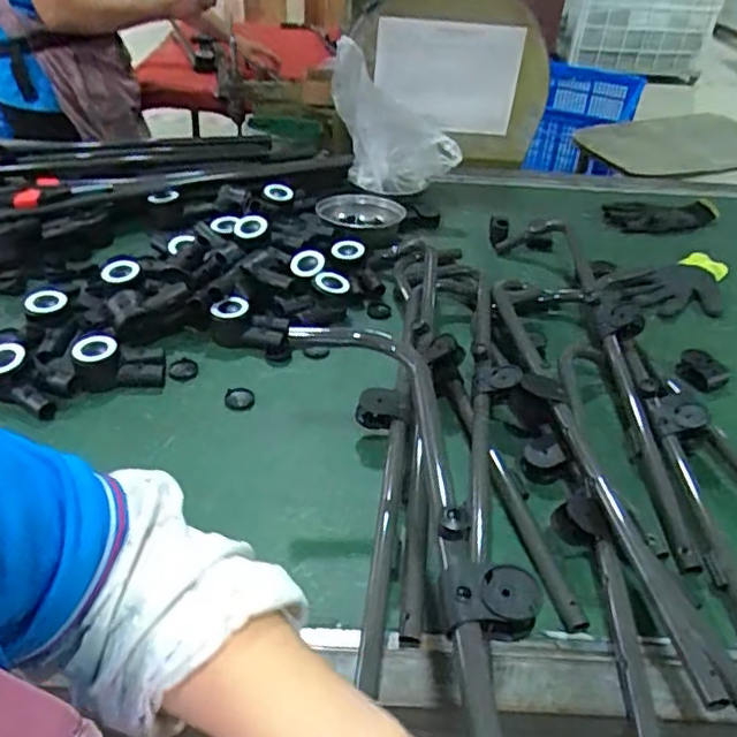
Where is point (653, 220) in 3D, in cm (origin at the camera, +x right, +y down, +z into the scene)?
(53.4, -27.7, 125.2)

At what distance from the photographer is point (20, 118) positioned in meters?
1.440

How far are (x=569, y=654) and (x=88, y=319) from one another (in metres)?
0.724

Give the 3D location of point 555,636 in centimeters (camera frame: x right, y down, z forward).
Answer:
(16.3, 23.3, 58.3)

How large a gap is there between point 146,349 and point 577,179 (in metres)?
0.911

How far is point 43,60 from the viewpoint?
147.7 cm

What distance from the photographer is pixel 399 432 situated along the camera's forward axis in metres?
0.736

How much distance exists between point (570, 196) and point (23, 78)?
1.233 m

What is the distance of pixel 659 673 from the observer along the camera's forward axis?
0.554 meters

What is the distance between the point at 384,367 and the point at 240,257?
11.67 inches

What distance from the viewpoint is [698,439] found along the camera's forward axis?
2.424 feet

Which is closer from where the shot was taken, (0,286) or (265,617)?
(265,617)

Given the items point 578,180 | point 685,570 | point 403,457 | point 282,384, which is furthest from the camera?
point 578,180

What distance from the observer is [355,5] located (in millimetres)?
1323

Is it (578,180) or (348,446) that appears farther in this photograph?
(578,180)

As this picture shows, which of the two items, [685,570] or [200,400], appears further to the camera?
[200,400]

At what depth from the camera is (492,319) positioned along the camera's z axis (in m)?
0.916

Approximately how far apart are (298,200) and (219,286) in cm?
34.6

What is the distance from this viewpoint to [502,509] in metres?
0.688

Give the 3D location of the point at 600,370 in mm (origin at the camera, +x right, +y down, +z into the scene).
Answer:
(295, 2, 850)

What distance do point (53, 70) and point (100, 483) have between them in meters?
1.444

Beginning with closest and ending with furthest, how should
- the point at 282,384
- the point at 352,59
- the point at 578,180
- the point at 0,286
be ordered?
the point at 282,384, the point at 0,286, the point at 352,59, the point at 578,180

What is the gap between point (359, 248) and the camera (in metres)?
0.992
